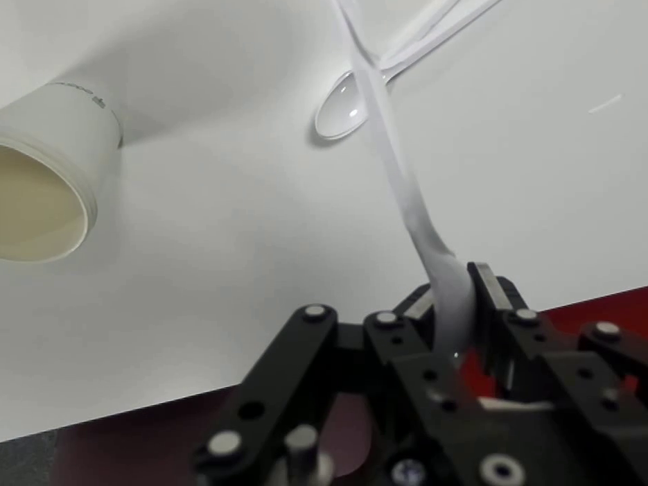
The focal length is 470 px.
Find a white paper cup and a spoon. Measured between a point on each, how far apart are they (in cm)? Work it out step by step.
White paper cup: at (19, 147), depth ≈ 22.5 cm
Spoon: at (339, 116), depth ≈ 31.3 cm
Gap in the image plane ≈ 15.1 cm
Depth gap = 31.3 − 22.5 = 8.8 cm
Total distance = √(gap in the image plane² + depth gap²) = √(15.1² + 8.8²) = 17.5 cm
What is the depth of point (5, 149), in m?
0.262
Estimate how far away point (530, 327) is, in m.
0.123
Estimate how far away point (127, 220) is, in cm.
37.2
